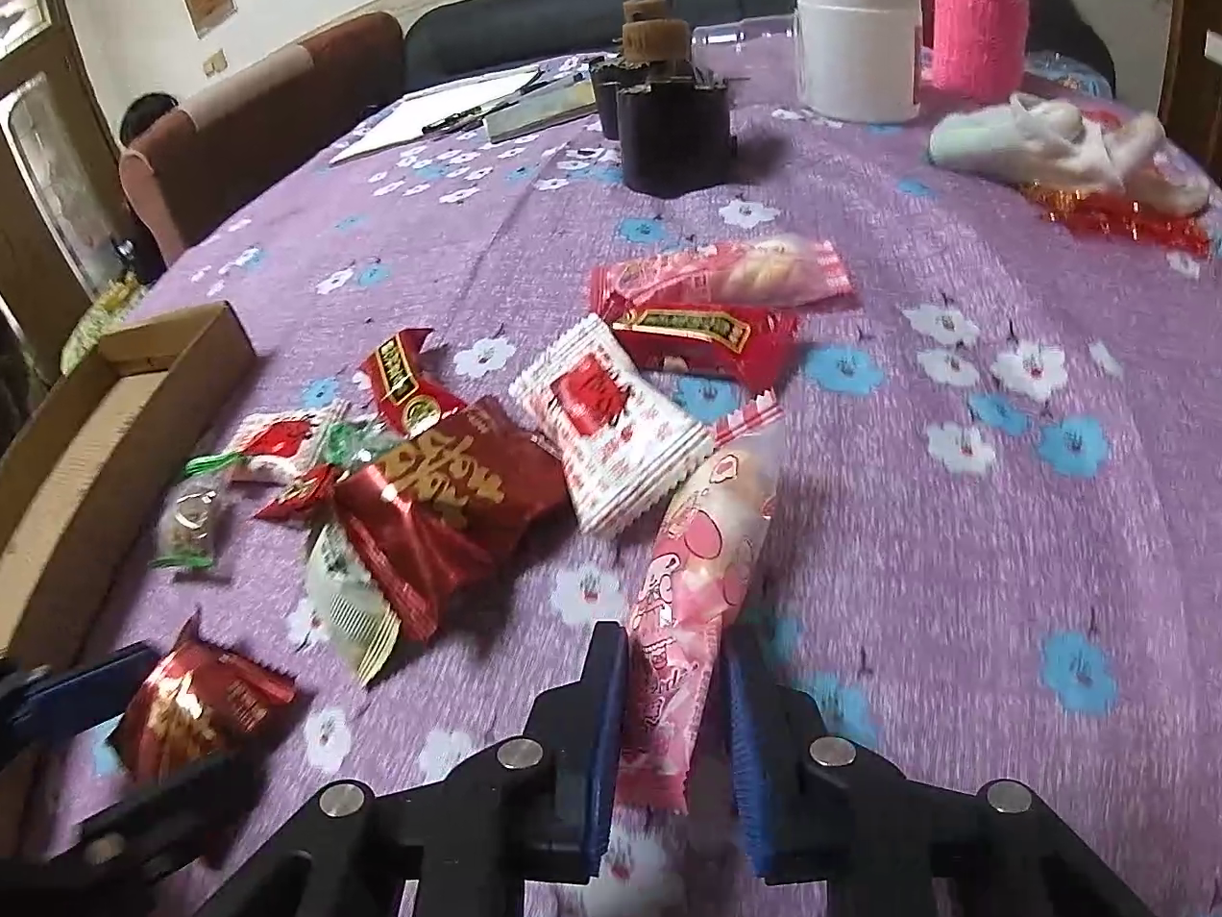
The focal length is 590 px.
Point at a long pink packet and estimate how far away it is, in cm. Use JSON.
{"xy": [709, 543], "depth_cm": 12.3}
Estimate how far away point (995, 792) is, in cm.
6.3
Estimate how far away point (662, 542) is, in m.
0.129
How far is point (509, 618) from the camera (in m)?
0.145
